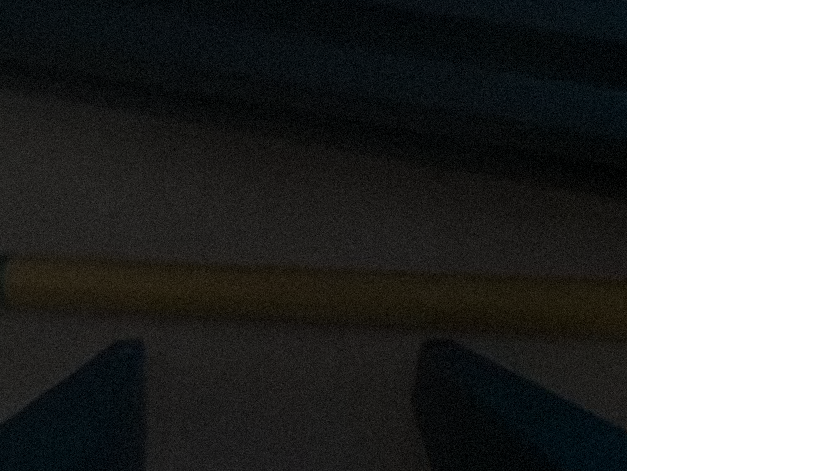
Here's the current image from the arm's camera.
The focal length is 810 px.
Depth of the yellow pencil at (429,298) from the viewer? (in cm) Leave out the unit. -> 10.9
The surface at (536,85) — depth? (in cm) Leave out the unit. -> 10.3
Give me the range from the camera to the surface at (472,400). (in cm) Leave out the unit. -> 9.2
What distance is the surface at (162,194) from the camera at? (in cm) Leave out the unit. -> 11.7
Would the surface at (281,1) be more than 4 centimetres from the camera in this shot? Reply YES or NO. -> YES
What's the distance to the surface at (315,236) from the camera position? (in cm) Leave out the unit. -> 11.5
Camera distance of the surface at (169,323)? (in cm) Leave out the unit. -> 11.3
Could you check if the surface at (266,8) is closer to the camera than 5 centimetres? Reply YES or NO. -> NO
